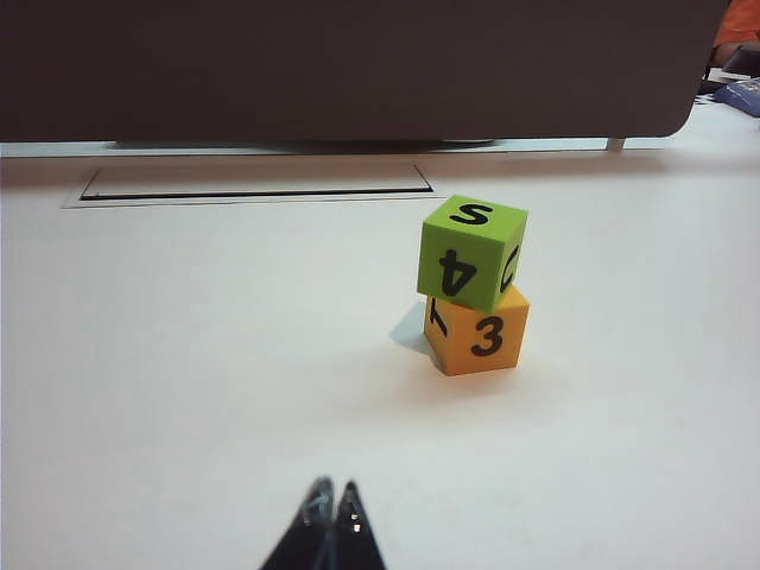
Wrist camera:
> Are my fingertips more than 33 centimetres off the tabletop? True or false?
false
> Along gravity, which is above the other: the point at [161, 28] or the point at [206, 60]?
The point at [161, 28] is higher.
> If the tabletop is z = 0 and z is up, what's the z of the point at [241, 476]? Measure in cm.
Its height is 0 centimetres.
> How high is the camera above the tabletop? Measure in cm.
It's 23 centimetres up.
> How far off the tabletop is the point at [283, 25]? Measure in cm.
Its height is 16 centimetres.
